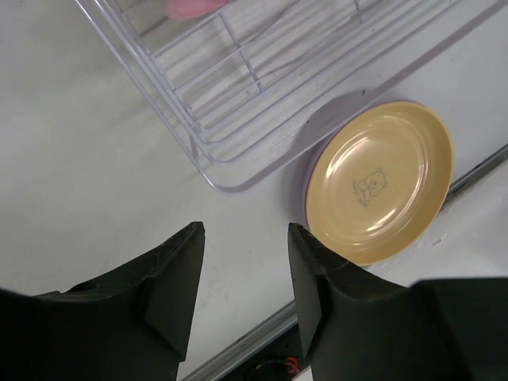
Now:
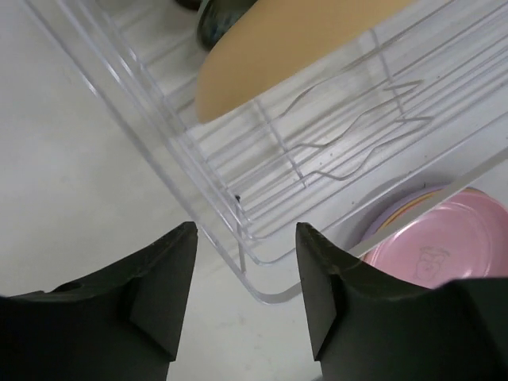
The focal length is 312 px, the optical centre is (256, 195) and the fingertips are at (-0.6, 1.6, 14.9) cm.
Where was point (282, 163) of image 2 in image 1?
[237, 66]
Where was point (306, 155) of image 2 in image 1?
[263, 57]
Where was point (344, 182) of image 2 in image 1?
[300, 79]
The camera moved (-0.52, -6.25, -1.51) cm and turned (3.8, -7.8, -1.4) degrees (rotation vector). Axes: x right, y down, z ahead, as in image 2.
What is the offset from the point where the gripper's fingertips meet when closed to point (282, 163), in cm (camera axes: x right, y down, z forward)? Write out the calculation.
Match in image 1: (237, 66)
Lens distortion: small
With the camera's turn undone = (237, 66) rotated by (-3.8, 7.8, 1.4) degrees = (282, 90)
Shift in y = 90 - 163 = -73 px
Pixels from centre = 90 - 195 = -105 px
Depth = (focal length * move down - pixels from centre * move ahead) / shift = (312 * (-6.25) - (-105) * (-1.51)) / (-73) = (-1950 - 158.55) / (-73) = -2108.55 / (-73) = 28.9 cm
Right of the camera = (x - centre x) * depth / focal length = (282 - 256) * 28.9 / 312 = 2.4 cm
Down from the camera = (y - centre y) * depth / focal length = (163 - 195) * 28.9 / 312 = -3.0 cm
From the fingertips = (right, down, depth) - fingertips = (2.4, -3.0, 28.9) - (-0.6, 1.6, 14.9) = (3.0, -4.6, 14.0) cm
Between the fingers? no
